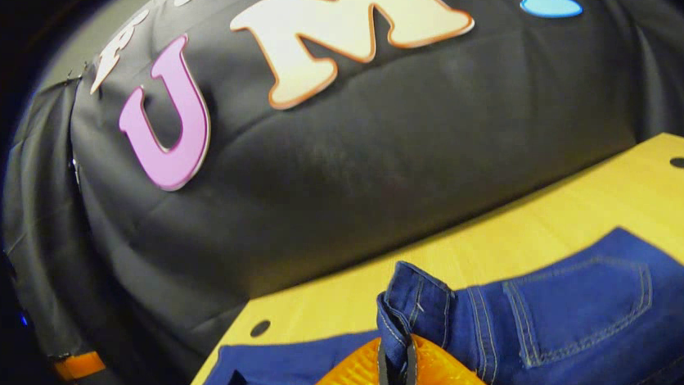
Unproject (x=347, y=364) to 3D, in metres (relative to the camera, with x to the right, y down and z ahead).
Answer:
(-0.002, 0.083, 0.090)

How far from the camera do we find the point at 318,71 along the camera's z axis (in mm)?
285

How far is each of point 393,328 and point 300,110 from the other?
11.24 inches

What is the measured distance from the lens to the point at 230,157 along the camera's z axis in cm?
34.4

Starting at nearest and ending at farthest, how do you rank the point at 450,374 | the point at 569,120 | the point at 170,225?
the point at 450,374
the point at 569,120
the point at 170,225

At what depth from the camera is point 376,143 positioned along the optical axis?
0.32m

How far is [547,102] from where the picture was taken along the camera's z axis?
0.854ft

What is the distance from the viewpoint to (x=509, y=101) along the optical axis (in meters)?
0.27

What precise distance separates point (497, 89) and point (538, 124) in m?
0.09

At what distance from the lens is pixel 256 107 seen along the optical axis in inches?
12.25

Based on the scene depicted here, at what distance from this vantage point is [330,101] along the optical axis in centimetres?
30.0

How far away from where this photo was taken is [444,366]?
8.0 centimetres

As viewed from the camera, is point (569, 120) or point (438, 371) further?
point (569, 120)

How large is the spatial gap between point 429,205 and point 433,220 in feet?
0.10

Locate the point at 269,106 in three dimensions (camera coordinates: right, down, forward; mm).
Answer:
(-96, -125, 309)

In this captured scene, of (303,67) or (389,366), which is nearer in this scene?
(389,366)

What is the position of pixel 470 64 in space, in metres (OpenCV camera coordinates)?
(0.142, -0.184, 0.255)

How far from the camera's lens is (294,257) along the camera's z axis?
0.41m

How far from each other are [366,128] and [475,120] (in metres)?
0.14

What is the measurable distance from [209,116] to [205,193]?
13.3 cm

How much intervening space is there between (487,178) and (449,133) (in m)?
0.09

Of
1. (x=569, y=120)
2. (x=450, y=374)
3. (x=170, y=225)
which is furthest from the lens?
(x=170, y=225)

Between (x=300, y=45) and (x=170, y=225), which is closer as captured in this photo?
(x=300, y=45)
